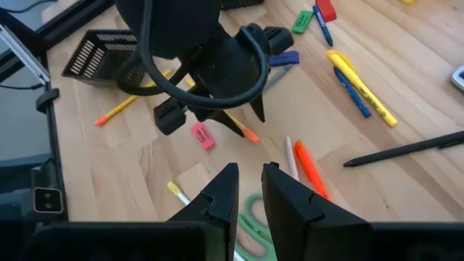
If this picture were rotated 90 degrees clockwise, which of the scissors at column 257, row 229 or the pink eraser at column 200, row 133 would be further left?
the scissors

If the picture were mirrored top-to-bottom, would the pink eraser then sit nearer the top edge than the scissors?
no

